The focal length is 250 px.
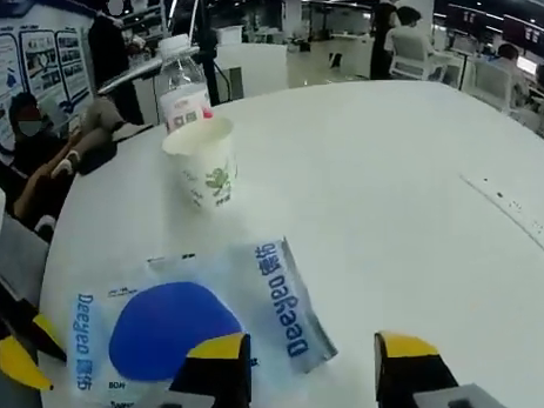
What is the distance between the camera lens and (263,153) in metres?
0.34

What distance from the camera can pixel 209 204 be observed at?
239mm

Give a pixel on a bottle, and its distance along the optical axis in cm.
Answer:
[181, 85], 22.5 cm

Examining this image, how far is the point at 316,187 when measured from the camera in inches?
10.58

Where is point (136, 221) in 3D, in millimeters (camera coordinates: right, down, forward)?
(-162, 16, 264)

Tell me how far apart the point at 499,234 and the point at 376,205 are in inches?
5.93

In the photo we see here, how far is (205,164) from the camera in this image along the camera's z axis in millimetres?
208

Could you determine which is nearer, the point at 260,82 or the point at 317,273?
the point at 317,273

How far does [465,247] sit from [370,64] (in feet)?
12.39

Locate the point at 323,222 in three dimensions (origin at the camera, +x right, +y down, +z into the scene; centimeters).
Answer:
(4.8, 1.7, 22.8)

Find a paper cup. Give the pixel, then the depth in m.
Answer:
[205,162], 0.207 m

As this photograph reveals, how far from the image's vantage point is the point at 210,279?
0.597ft

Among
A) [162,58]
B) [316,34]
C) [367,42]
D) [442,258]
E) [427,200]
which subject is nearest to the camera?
[442,258]

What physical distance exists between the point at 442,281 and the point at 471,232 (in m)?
0.08

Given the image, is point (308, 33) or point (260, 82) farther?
point (308, 33)

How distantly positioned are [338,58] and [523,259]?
4798 mm

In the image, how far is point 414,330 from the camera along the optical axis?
5.37 inches

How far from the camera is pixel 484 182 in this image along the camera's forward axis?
0.25 m

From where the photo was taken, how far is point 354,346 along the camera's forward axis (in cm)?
13.7
